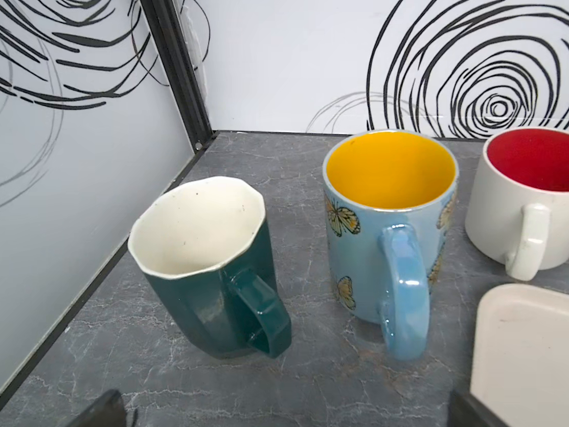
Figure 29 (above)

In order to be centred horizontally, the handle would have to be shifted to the left.
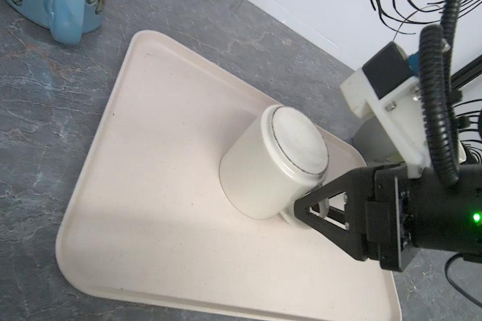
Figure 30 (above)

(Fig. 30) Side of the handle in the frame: left.
